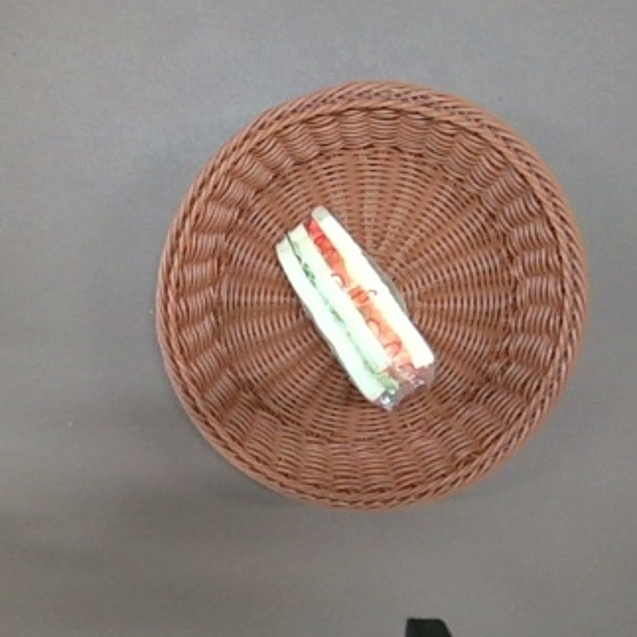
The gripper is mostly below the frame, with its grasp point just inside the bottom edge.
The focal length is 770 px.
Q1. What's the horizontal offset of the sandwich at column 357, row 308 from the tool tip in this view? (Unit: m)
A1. Right by 0.088 m

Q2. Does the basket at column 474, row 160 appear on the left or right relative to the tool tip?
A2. Right

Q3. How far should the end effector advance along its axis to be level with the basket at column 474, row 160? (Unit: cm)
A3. 38.7 cm

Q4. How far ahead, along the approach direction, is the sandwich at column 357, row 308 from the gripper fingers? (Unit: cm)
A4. 33.6 cm

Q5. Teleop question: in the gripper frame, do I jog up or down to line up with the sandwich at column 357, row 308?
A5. Up

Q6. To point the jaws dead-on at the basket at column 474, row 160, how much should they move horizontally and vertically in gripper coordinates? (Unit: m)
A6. Right by 0.173 m, then up by 0.144 m

